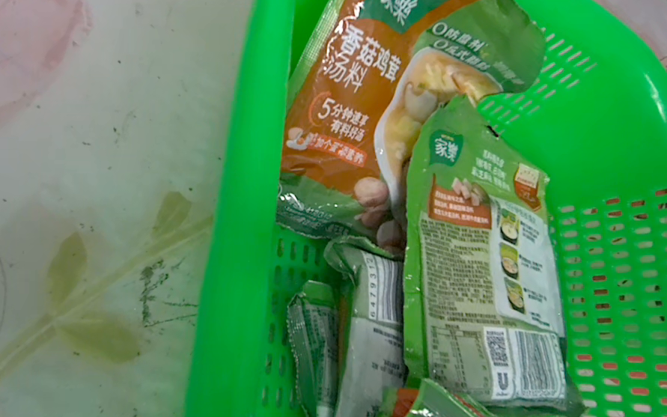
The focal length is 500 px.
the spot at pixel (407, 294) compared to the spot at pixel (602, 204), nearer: spot at pixel (407, 294)
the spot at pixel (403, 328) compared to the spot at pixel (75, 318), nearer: spot at pixel (75, 318)
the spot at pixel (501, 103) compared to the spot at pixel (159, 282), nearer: spot at pixel (159, 282)
